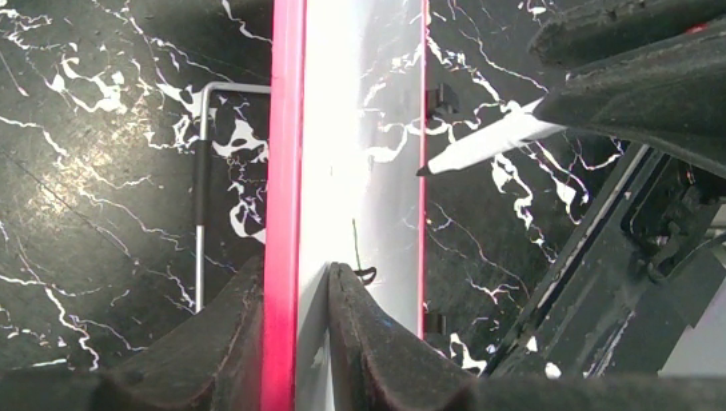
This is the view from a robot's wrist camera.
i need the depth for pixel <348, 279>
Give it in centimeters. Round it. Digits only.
13

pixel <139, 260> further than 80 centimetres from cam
Nope.

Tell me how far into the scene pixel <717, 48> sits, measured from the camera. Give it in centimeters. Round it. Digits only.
12

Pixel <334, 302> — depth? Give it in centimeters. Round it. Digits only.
11

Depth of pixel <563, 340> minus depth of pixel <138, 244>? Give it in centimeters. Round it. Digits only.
13

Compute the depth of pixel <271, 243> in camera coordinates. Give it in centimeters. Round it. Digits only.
11

